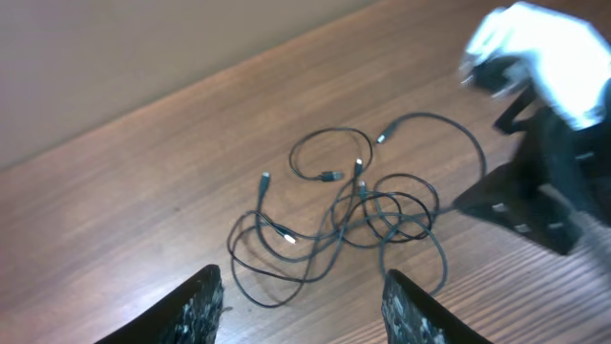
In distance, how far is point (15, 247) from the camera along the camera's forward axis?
1.626 ft

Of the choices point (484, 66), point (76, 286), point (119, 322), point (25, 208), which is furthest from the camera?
point (25, 208)

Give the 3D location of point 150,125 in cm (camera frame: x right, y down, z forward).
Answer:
(-28.6, -8.7, 56.6)

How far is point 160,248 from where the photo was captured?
459 millimetres

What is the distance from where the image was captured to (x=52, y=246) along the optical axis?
48.7cm

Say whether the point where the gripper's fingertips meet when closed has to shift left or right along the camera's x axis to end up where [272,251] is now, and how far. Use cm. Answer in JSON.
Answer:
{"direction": "left", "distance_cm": 4.6}

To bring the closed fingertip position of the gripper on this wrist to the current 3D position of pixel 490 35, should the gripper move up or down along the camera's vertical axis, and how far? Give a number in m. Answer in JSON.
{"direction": "up", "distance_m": 0.115}

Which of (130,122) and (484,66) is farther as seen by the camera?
(130,122)

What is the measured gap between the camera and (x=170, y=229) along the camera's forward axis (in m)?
0.470

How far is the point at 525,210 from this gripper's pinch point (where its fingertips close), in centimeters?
16.2

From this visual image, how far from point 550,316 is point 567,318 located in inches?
0.68

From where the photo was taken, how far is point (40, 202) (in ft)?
1.731

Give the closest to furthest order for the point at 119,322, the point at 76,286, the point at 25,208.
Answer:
the point at 119,322, the point at 76,286, the point at 25,208

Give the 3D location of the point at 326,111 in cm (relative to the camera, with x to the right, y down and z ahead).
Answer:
(3.5, -10.4, 52.4)

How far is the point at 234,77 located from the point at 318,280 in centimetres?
40.0

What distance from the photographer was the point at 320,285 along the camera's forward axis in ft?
1.327

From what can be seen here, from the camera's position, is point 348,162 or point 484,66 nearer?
point 484,66

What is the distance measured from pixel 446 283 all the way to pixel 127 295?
0.432m

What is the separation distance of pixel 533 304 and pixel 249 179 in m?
0.406

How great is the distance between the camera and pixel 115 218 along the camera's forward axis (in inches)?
19.37

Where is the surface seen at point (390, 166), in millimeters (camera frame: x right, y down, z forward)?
(127, -9, 464)

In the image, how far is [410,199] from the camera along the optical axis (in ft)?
1.436

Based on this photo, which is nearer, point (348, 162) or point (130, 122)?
point (348, 162)

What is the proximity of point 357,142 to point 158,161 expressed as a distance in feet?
1.104

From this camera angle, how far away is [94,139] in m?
0.571

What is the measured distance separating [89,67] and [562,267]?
73.7 centimetres

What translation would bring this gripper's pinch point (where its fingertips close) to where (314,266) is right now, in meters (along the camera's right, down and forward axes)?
(0.012, 0.091, 0.321)
